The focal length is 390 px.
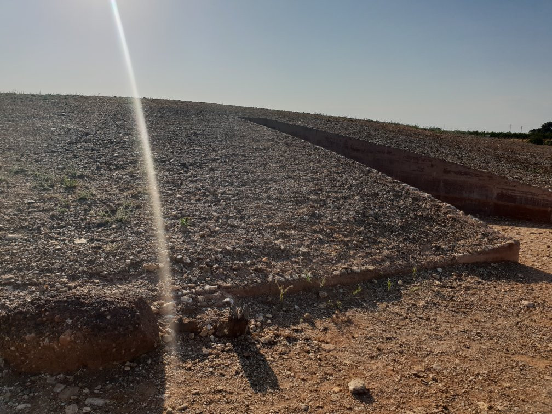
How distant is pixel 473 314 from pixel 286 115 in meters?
13.2

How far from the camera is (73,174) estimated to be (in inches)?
263

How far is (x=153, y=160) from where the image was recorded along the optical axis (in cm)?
794

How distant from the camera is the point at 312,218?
6.00 metres

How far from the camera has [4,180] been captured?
241 inches

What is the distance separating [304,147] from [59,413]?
850cm

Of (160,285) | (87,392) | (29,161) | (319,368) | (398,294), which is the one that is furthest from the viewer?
(29,161)

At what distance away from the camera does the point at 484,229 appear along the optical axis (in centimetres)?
640

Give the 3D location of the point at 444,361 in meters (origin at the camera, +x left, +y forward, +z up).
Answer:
(-1.53, 3.51, -1.40)

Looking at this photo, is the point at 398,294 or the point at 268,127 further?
the point at 268,127

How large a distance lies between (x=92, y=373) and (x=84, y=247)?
1.82 m

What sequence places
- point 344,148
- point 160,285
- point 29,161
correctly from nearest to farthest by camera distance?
point 160,285, point 29,161, point 344,148

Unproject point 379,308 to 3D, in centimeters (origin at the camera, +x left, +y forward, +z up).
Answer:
(-118, 443, -116)

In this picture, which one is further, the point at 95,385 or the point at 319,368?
the point at 319,368

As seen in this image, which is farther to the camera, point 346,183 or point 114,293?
point 346,183

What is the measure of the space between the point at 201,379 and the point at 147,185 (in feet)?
13.8

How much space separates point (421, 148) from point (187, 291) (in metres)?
9.73

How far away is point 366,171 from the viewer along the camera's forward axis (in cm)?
862

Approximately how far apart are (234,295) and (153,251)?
3.64 ft

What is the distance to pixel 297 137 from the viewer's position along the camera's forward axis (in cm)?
1309

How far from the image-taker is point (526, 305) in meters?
4.75

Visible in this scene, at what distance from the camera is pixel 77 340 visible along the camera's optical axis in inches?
113

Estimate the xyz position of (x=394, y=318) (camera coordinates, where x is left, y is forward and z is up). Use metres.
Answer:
(-1.29, 4.24, -1.23)
